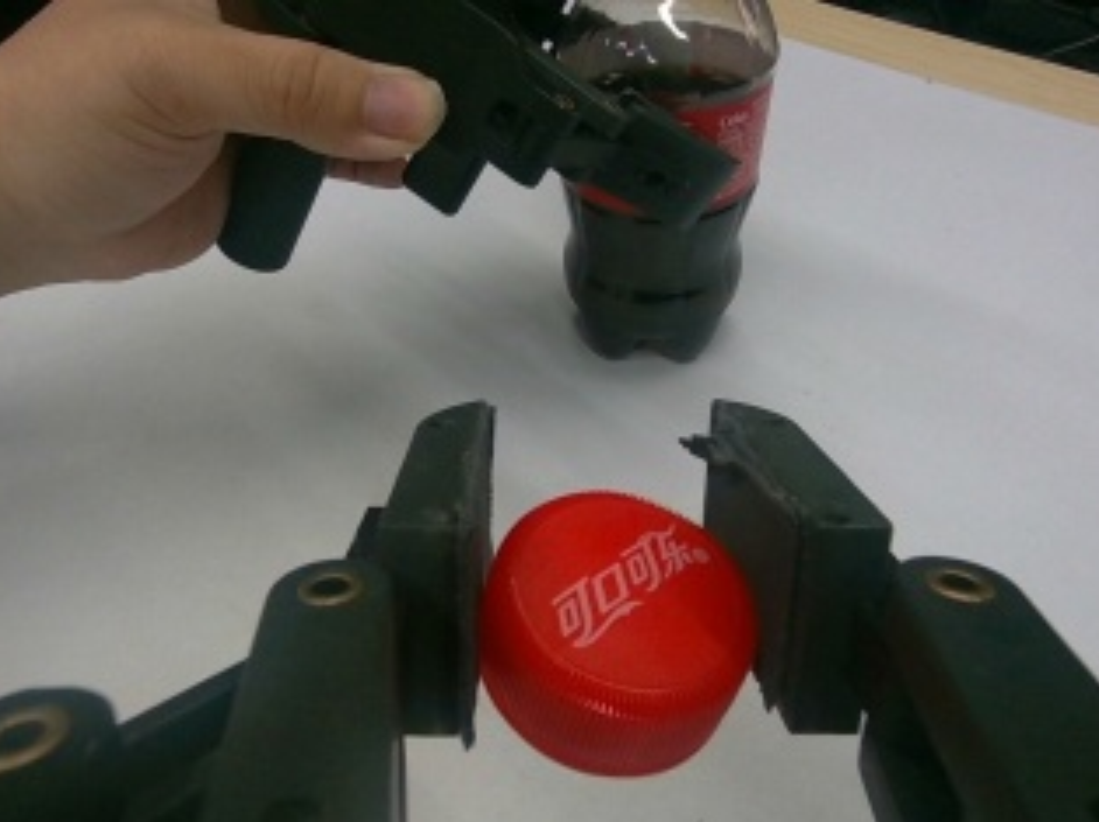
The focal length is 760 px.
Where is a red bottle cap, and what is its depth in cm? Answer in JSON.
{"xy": [617, 631], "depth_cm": 7.9}
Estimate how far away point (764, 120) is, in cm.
21.5
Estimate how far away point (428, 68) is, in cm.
16.5
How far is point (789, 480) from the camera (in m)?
0.080
